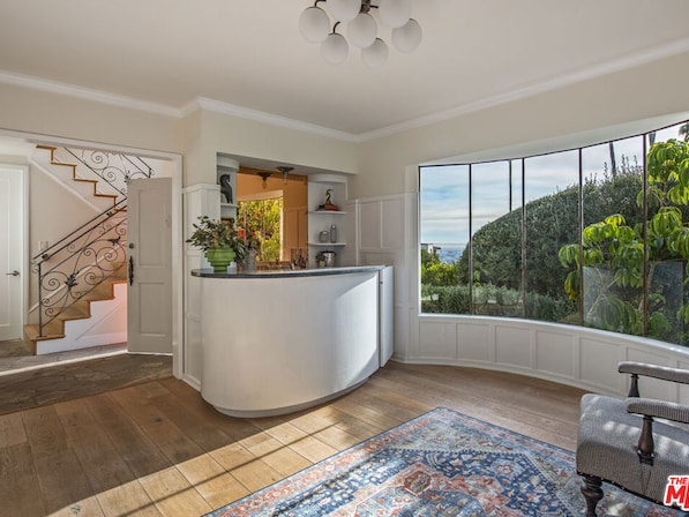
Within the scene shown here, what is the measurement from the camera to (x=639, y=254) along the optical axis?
3.64 metres

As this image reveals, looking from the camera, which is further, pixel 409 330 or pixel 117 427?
pixel 409 330

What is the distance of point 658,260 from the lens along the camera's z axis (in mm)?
3515

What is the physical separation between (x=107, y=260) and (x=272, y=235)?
2.62 metres

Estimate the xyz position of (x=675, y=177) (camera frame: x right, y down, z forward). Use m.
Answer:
(2.72, -0.67, 3.37)

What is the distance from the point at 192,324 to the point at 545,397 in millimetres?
3373

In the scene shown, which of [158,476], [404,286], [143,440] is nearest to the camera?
[158,476]

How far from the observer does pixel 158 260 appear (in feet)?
17.6

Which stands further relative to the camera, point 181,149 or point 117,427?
point 181,149

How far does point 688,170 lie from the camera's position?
3.24 m

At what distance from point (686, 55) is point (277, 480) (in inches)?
156

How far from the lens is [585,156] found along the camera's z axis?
4084 mm

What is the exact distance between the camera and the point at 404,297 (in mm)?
4900

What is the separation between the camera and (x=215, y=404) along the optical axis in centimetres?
340

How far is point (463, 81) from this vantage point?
12.0 ft

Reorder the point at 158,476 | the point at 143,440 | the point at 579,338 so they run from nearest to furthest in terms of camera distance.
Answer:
the point at 158,476 → the point at 143,440 → the point at 579,338

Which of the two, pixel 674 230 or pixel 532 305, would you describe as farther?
pixel 532 305

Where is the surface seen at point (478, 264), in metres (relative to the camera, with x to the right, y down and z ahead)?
(1.55, 0.07, 4.79)

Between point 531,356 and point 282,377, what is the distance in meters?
2.61

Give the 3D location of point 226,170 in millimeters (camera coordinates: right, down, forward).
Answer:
(-1267, -951, 4524)

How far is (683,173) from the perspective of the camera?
327 centimetres

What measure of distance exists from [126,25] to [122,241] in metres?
4.70

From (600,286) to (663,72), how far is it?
1883mm
